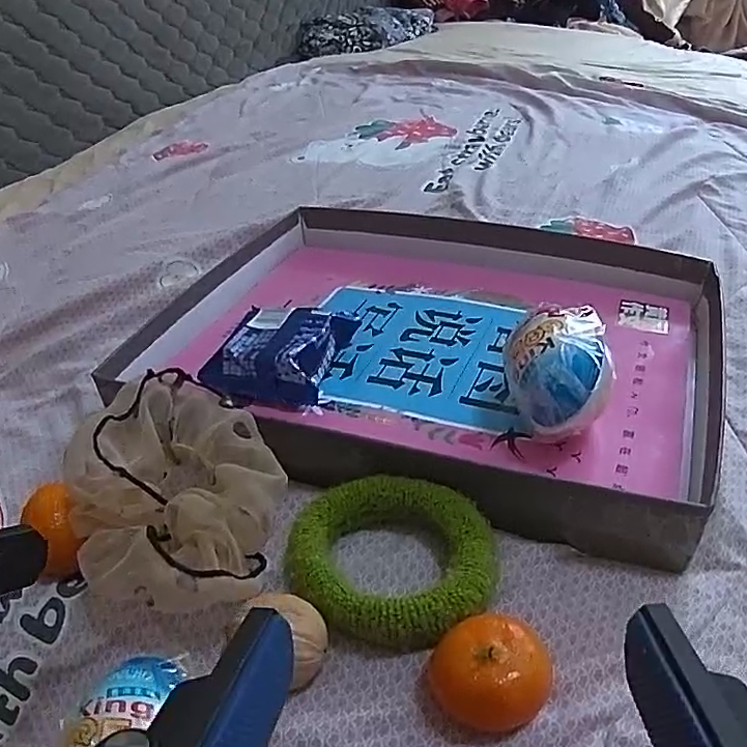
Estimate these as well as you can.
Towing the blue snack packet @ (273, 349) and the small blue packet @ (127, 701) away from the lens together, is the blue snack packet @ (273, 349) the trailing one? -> no
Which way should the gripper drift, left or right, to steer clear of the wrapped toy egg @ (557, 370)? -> left
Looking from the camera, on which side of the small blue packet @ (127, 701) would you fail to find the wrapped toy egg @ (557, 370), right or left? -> left
